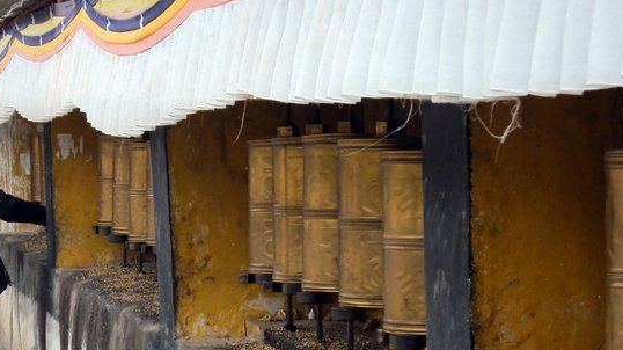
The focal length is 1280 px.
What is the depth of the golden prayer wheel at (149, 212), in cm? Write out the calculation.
Edges: (150, 168), (150, 247)
Physical size ≈ 36.3 cm
Apparent size = 247 - 168 = 79 px
Depth = focal length · physical size / apparent size = 1280 · 36.3 / 79 = 588.2 cm
